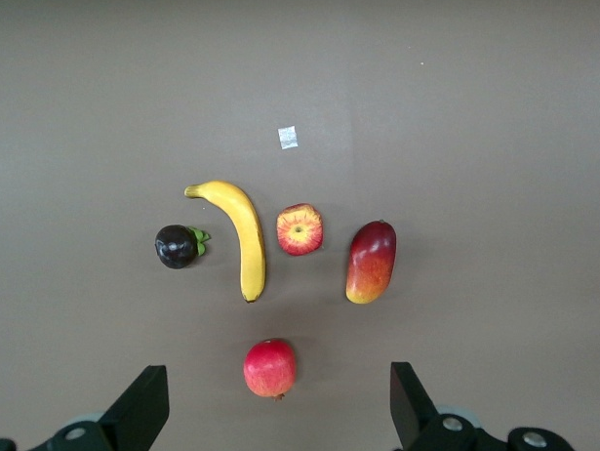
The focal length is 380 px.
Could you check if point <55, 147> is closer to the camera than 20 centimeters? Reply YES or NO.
NO
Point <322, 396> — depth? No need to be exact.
59 centimeters
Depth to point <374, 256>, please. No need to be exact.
51 centimeters
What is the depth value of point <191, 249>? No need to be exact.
53 centimeters
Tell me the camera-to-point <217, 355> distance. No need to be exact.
59 centimeters
